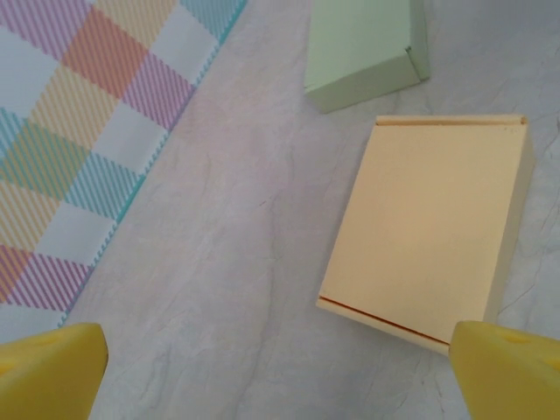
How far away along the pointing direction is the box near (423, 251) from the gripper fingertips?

0.114 metres.

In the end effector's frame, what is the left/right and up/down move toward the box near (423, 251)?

0.093 metres right and 0.045 metres down.

